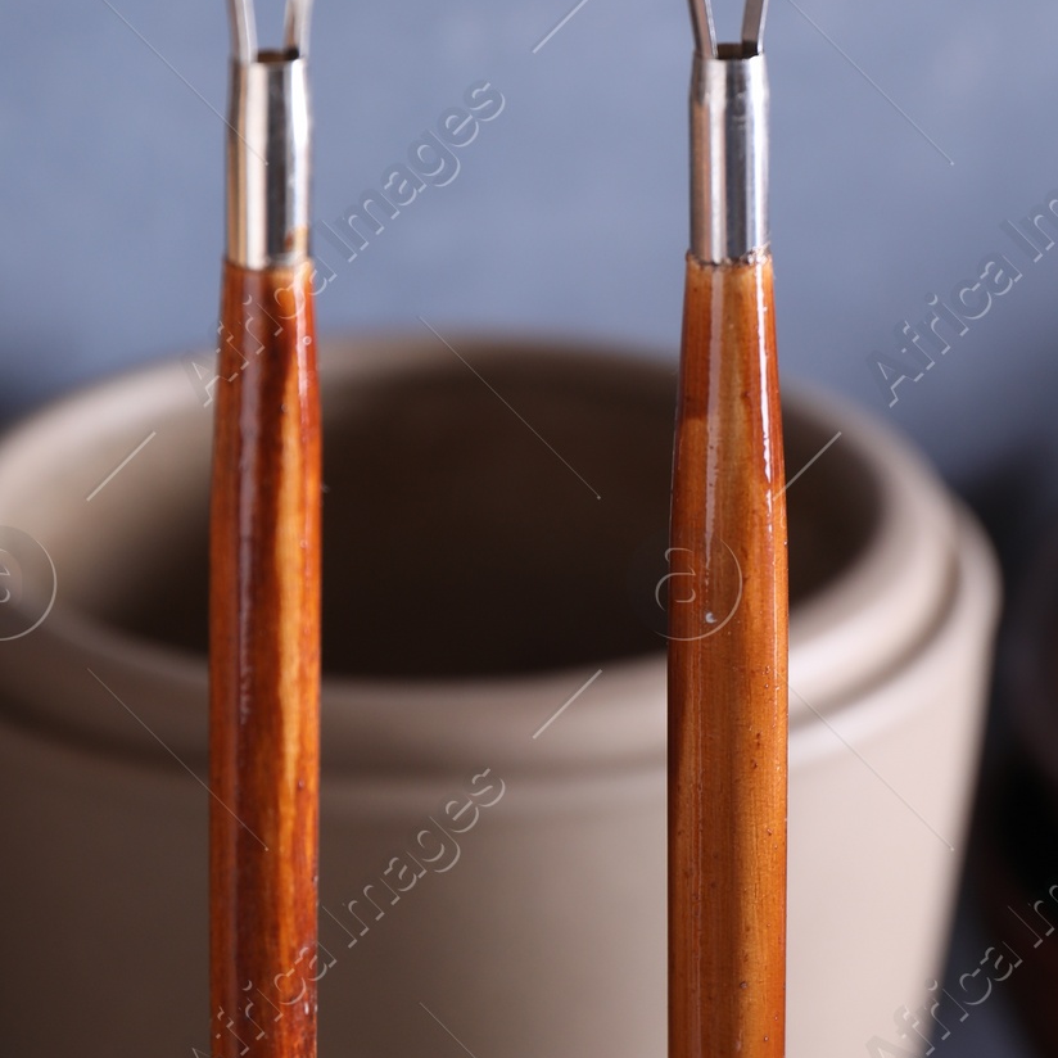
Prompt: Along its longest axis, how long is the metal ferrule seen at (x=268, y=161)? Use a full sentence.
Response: The span of the metal ferrule seen at (x=268, y=161) along its longest direction is 2 cm.

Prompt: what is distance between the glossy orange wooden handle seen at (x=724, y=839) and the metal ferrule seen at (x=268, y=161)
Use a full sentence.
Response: The distance from the glossy orange wooden handle seen at (x=724, y=839) to the metal ferrule seen at (x=268, y=161) is 9 cm.

